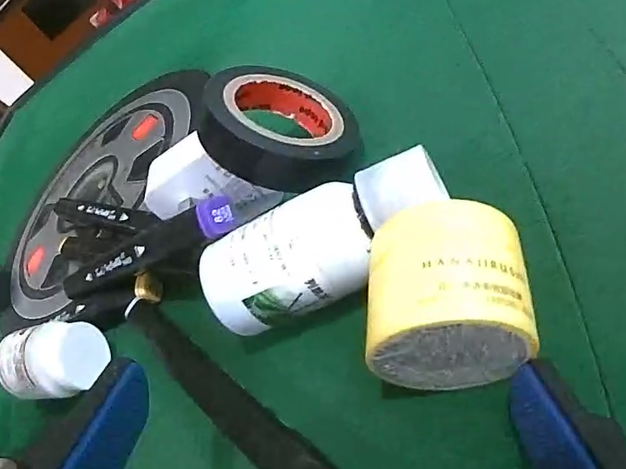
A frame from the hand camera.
**Question:** To set a cup down as far from the yellow tape roll at pixel (449, 296) as possible, which side of the image should it go on, left or right?
**Answer:** Left

**Question:** A lid slides in horizontally and hides the yellow tape roll at pixel (449, 296) only after hiding the black tape roll at pixel (292, 164). From which side of the image does it enter: right or left?
**Answer:** Left

**Question:** Moving at the same steady speed straight from the camera, which could the gripper reach first, the yellow tape roll at pixel (449, 296) or the black tape roll at pixel (292, 164)?
**Answer:** The yellow tape roll

